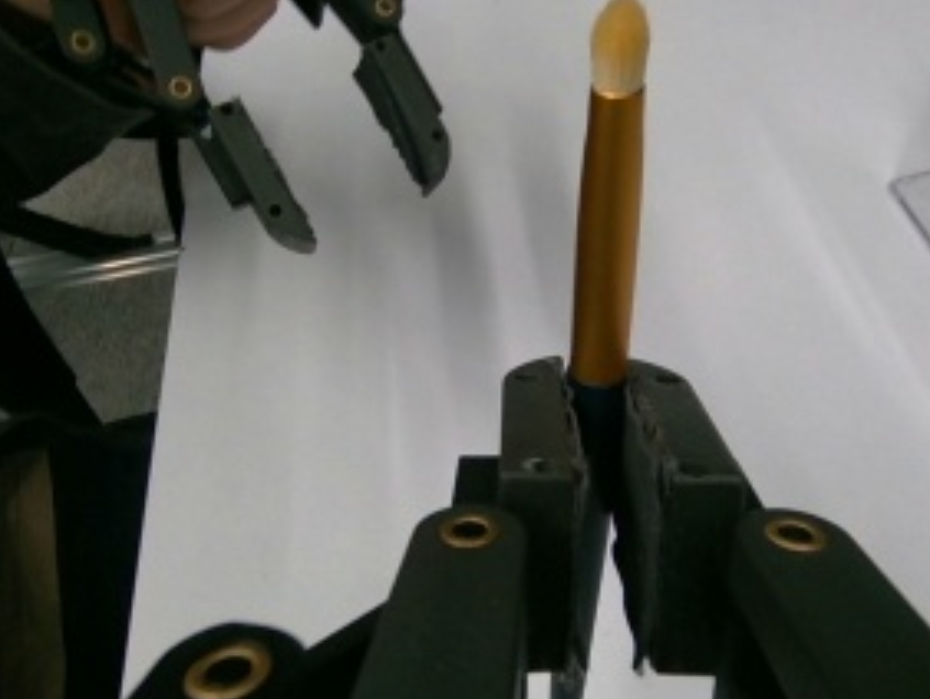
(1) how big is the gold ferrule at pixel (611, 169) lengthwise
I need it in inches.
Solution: 1.4 inches
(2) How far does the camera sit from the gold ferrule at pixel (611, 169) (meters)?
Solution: 0.082 meters
